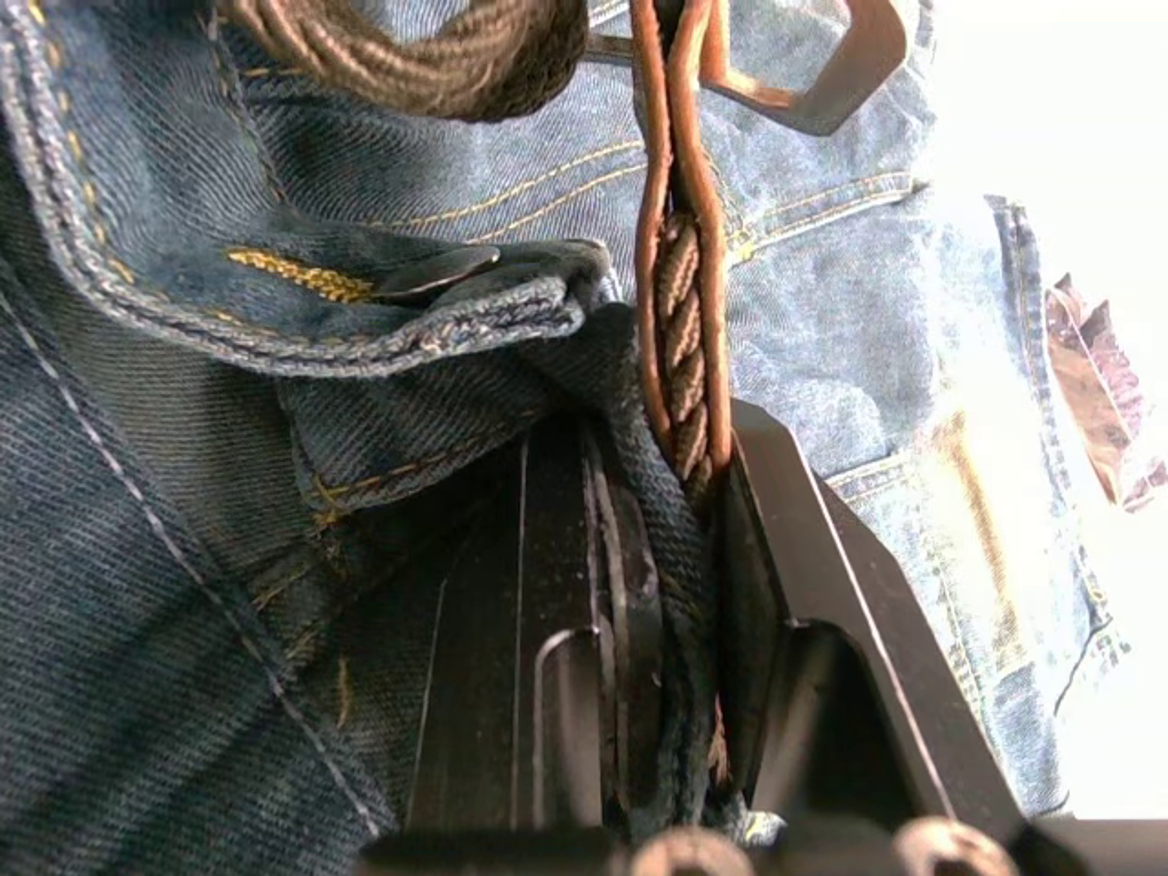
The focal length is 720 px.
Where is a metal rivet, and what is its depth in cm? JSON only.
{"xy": [411, 287], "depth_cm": 8.1}
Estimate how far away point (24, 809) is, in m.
0.07
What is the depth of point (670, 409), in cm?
6.8
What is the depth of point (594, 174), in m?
0.16
